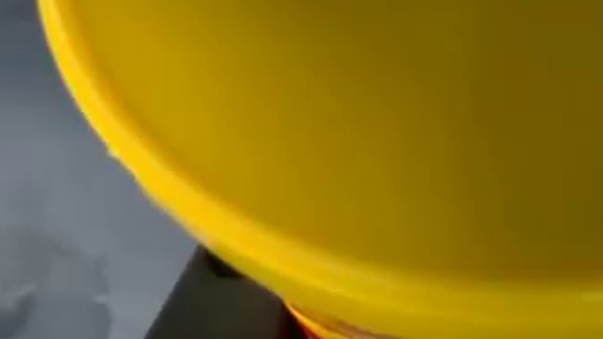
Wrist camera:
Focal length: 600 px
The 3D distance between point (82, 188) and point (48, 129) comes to 1.6 inches.
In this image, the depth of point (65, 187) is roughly 12.2 inches.
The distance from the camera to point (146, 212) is 11.7 inches.
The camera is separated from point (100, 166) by 12.3 inches.
